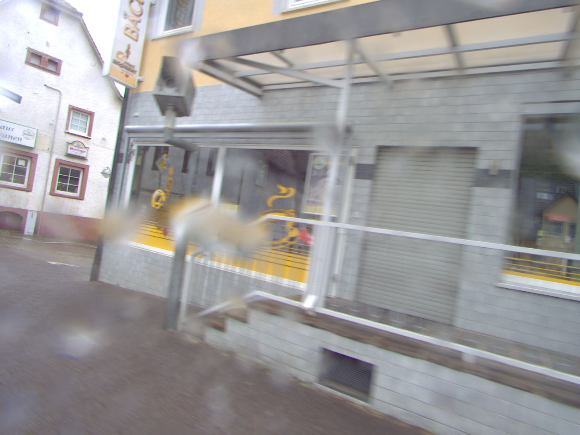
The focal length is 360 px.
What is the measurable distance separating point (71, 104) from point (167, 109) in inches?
613

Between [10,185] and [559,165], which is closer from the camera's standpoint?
[559,165]

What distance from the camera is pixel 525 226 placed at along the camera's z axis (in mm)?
7800

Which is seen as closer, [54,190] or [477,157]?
[477,157]

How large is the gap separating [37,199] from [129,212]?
11.7 metres

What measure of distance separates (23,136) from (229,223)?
1435cm

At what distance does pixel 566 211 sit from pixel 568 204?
147 mm

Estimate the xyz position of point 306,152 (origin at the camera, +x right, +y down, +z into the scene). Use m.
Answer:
(0.27, -0.97, 5.59)

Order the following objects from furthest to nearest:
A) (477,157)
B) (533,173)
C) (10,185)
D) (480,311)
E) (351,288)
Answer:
(10,185) → (533,173) → (351,288) → (477,157) → (480,311)

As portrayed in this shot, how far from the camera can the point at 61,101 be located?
16.6 metres

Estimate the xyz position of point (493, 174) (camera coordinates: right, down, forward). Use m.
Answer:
(2.21, -0.45, 3.82)

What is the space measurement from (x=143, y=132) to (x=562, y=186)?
825 centimetres

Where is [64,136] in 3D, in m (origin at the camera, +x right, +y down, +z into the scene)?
(-10.25, -3.56, 16.71)

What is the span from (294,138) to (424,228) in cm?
220

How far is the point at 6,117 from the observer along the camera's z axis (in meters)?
15.3

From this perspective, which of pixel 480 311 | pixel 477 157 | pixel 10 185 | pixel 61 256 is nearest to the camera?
pixel 480 311

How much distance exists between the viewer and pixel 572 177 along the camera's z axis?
619 centimetres

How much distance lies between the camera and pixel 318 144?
5.26 meters

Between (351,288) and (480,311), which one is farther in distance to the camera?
(351,288)

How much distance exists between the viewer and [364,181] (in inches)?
190

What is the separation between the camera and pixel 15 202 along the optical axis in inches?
616

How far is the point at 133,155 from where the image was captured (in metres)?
7.47

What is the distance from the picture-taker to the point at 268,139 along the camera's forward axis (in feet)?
18.2
